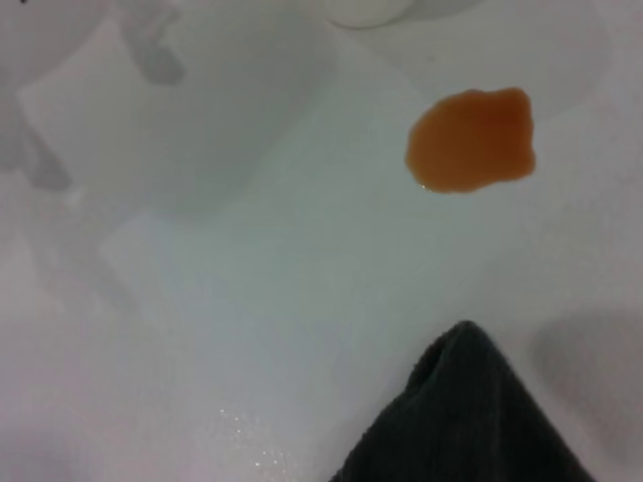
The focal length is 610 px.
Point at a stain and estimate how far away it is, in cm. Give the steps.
Pixel: (471, 139)
Edges: (407, 144), (532, 137)
Apparent span = √((532 − 407)² + (144 − 137)²) = 125 px
Real span ≈ 4.6 cm
Distance = focal length × real span / apparent span = 610 × 4.6 / 125 = 22.4 cm
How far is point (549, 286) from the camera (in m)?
0.21
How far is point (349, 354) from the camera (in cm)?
21.5
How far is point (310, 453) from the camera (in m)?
0.21
